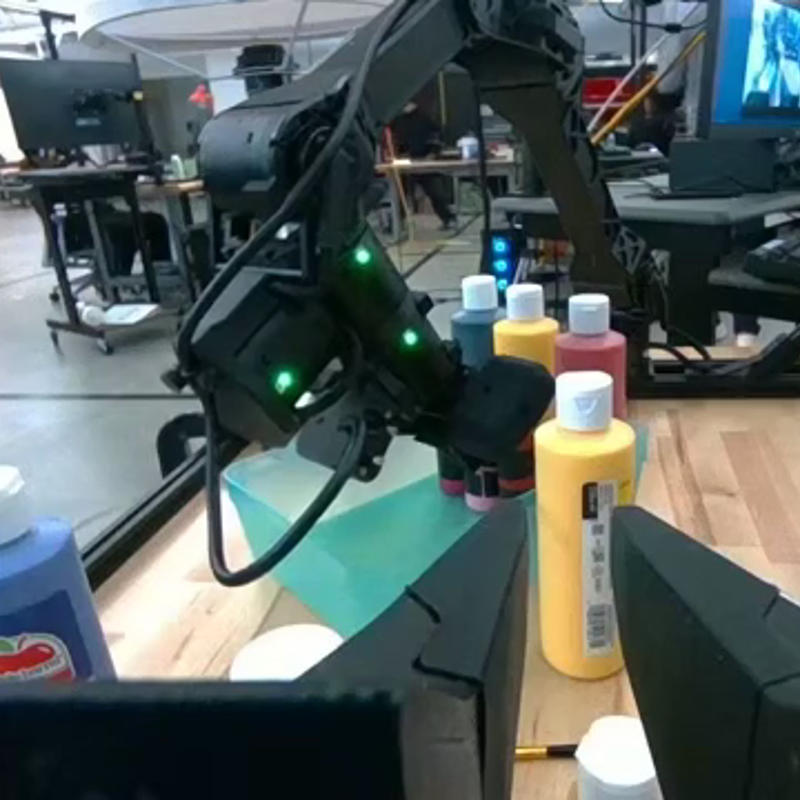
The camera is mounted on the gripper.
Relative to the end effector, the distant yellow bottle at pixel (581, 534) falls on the right.
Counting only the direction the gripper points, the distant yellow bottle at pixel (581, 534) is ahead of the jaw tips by 22 cm.
